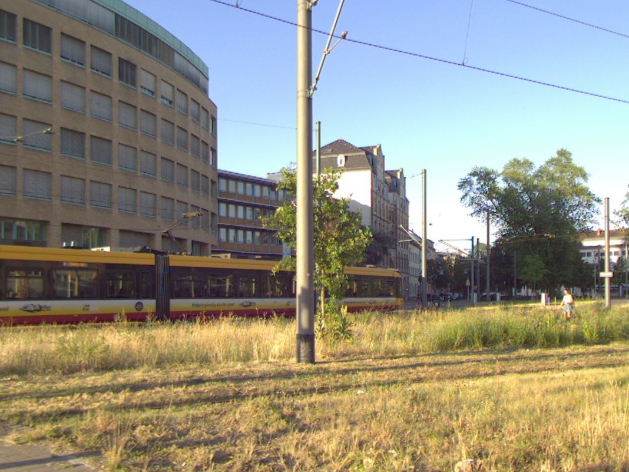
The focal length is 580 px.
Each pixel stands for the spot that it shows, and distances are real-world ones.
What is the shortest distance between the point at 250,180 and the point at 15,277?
54.6 m

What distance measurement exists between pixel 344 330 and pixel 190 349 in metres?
5.29

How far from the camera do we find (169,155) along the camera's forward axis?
56.5m

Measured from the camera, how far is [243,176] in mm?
77671

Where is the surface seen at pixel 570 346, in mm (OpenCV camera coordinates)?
(6159, 2560, 13886)

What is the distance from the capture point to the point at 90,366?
9.76m

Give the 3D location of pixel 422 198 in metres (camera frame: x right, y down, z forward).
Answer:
(8.75, -2.86, 47.66)

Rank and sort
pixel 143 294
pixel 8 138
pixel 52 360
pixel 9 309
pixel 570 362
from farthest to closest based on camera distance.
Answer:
1. pixel 8 138
2. pixel 143 294
3. pixel 9 309
4. pixel 570 362
5. pixel 52 360

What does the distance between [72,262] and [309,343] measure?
16.1 meters

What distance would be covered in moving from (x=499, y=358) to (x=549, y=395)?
443 centimetres

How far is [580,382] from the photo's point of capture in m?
7.68

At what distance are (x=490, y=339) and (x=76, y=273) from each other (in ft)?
63.8

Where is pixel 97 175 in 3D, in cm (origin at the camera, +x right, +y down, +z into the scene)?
(-1775, -466, 4761)

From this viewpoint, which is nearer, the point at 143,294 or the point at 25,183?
the point at 143,294

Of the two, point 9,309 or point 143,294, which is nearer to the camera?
point 9,309

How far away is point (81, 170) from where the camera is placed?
151 ft

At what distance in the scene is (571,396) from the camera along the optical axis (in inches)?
279

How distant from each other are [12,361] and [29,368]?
60 cm

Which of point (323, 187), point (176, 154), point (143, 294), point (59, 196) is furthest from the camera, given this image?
point (176, 154)

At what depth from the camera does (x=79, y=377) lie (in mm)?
8639

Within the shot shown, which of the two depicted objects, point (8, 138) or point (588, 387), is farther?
point (8, 138)

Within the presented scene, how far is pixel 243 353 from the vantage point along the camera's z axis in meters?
11.8

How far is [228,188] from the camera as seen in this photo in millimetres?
75612
